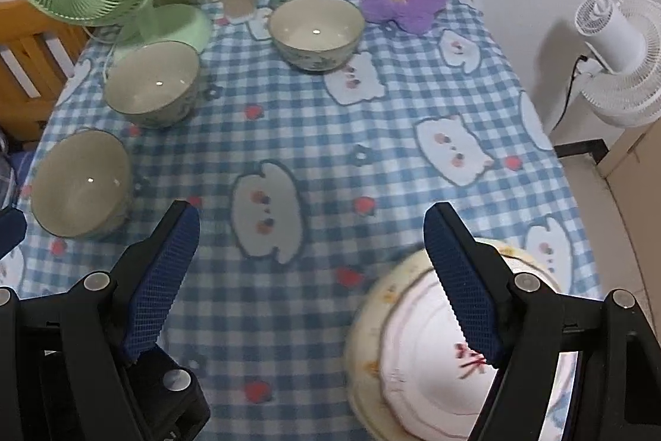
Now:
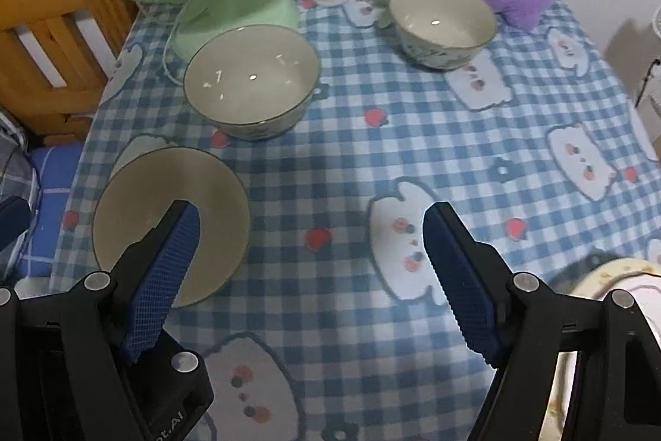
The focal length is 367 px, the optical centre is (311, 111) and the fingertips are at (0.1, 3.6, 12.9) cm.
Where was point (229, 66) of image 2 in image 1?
[140, 75]
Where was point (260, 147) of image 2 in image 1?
[163, 136]
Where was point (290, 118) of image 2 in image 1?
[174, 112]
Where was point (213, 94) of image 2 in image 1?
[127, 96]
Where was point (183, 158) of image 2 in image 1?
[92, 140]
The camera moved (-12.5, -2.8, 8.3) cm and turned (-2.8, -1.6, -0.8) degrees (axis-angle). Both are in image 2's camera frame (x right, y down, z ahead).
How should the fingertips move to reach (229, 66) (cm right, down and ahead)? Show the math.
Same point in image 1: (140, 75)
Lens distortion: too large to triangulate
Depth ~ 36.7 cm
Right of the camera ~ -8.4 cm
Down from the camera ~ -4.6 cm
From the fingertips = (right, down, depth) - fingertips = (-8.4, -4.6, 36.7) - (0.1, 3.6, 12.9) = (-8.5, -8.2, 23.8) cm
Between the fingers? no
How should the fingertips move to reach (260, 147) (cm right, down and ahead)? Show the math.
Same point in image 1: (163, 136)
Lens distortion: too large to triangulate
Depth ~ 36.2 cm
Right of the camera = (x - centre x) * depth / focal length = (260 - 311) * 36.2 / 367 = -5.0 cm
Down from the camera = (y - centre y) * depth / focal length = (147 - 111) * 36.2 / 367 = 3.6 cm
From the fingertips = (right, down, depth) - fingertips = (-5.0, 3.6, 36.2) - (0.1, 3.6, 12.9) = (-5.1, 0.0, 23.3) cm
Between the fingers? no
